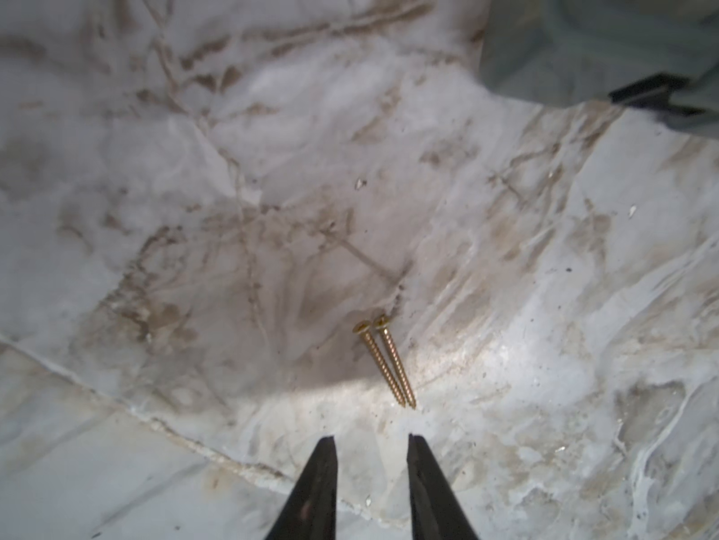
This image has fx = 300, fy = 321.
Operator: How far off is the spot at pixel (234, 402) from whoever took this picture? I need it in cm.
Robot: 12.0 centimetres.
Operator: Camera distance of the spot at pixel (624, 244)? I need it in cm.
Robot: 11.3 centimetres.
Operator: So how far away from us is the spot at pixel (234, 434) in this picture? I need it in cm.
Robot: 12.3 centimetres.
